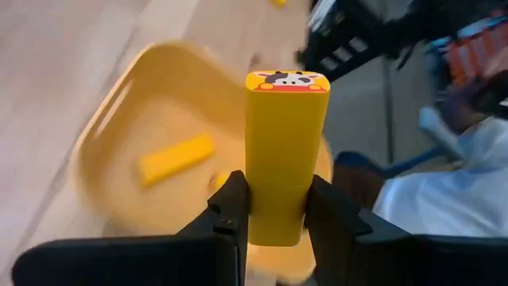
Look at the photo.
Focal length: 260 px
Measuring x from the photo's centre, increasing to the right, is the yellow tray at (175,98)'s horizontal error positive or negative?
Negative.

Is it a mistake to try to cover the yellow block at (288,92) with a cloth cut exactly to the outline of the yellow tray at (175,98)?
No.

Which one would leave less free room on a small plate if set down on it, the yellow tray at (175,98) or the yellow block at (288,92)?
The yellow tray.

